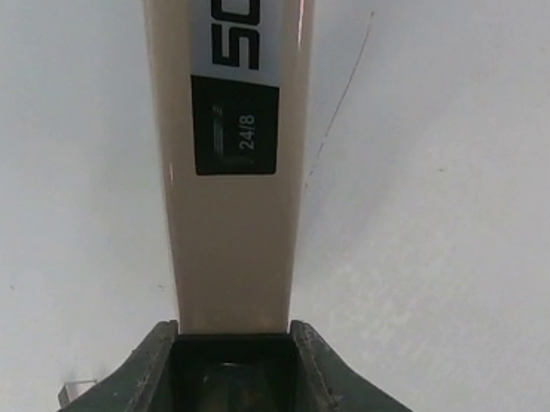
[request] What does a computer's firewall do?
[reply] A firewall monitors network traffic and blocks connections that its rules do not allow.
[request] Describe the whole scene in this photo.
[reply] A glossy beige object with a printed label runs down from the top of the photo over a pale surface that has a thin reddish line on it. Dark gripper parts are at the bottom, and a small bit of something shiny shows near the lower left corner.
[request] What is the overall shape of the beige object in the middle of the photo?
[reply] It is a long, straight-sided bar that narrows slightly toward the bottom.
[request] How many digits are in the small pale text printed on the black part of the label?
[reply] There are three digits in the small pale text.
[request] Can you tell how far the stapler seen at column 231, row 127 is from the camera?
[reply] roughly 0.091 metres
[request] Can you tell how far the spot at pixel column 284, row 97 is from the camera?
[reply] roughly 0.090 metres
